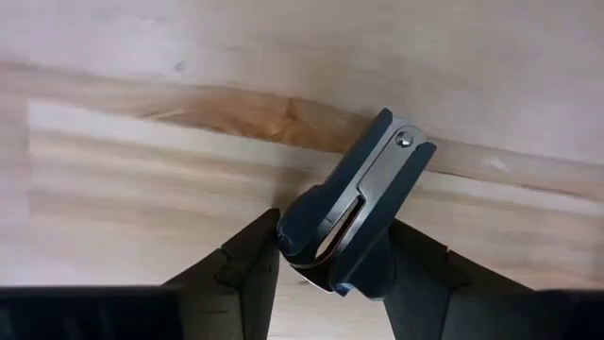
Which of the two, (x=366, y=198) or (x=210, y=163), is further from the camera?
(x=210, y=163)

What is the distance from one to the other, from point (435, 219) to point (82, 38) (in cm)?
13.3

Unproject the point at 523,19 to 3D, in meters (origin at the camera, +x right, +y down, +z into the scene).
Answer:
(0.068, -0.048, 0.094)

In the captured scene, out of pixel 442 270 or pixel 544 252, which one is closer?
pixel 442 270

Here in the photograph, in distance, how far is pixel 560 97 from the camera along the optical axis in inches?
3.95

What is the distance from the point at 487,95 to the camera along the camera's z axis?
10.0cm

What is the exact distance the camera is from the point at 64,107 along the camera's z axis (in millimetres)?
101

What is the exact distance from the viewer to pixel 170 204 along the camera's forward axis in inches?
4.33

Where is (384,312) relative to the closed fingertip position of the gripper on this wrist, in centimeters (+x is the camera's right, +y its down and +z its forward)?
(2.2, 3.7, 1.3)

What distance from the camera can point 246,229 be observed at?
8.4cm

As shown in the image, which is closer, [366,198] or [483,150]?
[366,198]

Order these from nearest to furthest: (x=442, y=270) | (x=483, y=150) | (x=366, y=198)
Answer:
(x=442, y=270), (x=366, y=198), (x=483, y=150)

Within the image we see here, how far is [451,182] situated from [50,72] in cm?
14.0

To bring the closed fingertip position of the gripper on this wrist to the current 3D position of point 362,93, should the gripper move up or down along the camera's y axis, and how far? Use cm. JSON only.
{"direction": "up", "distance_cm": 4.5}

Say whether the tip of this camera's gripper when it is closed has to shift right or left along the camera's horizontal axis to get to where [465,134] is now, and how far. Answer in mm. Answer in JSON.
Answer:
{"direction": "right", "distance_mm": 45}

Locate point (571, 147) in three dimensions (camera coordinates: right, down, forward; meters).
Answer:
(0.093, -0.009, 0.105)

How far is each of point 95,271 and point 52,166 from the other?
4.3 centimetres

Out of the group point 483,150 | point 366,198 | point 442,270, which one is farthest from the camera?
point 483,150

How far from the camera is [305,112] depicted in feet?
0.33

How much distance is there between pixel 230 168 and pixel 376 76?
2.27 inches

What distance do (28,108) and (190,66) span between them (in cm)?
5.7

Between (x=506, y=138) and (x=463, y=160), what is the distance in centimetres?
1.6

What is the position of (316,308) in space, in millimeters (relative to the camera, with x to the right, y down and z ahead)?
(5, 54, 122)

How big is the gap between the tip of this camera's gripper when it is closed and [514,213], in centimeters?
6.8

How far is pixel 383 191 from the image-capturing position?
0.09m

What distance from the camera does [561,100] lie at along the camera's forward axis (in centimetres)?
10.1

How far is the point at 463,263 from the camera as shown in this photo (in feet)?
0.22
